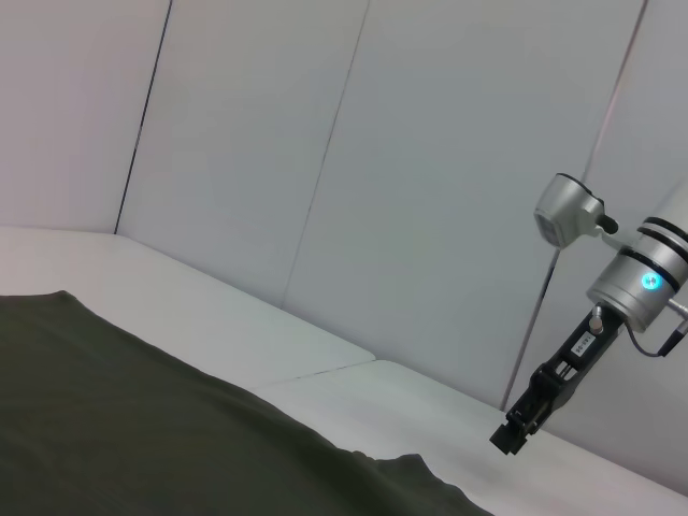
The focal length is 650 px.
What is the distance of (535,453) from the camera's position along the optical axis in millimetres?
745

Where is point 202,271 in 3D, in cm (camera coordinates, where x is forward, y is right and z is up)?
(112.6, -23.0, -1.6)

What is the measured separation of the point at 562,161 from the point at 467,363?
0.292 meters

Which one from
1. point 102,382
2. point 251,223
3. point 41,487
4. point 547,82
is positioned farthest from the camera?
point 251,223

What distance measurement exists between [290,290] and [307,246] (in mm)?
77

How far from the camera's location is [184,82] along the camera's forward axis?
1.134 meters

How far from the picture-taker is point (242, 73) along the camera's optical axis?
107.5cm

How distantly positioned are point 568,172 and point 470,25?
0.794 ft

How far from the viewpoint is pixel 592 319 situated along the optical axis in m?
0.556

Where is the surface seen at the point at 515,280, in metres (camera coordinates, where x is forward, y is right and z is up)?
(0.857, 0.233, -0.023)

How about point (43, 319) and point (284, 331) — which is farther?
point (284, 331)

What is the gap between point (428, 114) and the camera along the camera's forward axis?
91.6 cm

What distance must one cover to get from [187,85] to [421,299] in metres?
0.558

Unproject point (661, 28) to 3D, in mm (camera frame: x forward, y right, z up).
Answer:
(771, 379, 273)

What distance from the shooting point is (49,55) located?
0.993 meters

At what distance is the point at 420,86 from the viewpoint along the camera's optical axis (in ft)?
3.023

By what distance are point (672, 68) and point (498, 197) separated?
246mm

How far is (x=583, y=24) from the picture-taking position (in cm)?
81.5

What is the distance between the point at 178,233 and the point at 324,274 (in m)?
0.301

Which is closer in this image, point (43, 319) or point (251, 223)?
point (43, 319)

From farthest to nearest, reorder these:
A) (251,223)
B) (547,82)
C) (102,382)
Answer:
(251,223) > (547,82) > (102,382)

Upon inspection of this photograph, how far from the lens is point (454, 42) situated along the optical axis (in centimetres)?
89.6

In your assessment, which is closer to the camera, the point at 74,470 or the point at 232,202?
the point at 74,470
